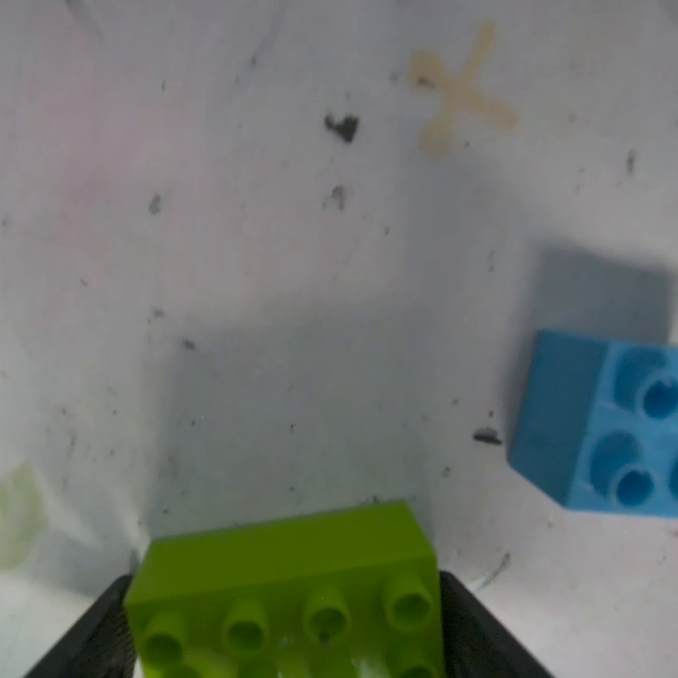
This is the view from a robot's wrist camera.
Prompt: What is the Euclidean distance from the gripper fingertips to the lime brick located at (270, 543)? Use centimetres.
Response: 1.7

Prompt: The blue brick located at (639, 423), left of the hand or right of it?
Response: right

Prompt: What distance separates the blue brick located at (639, 423) from the camera? Use centimetres.
Response: 7.2

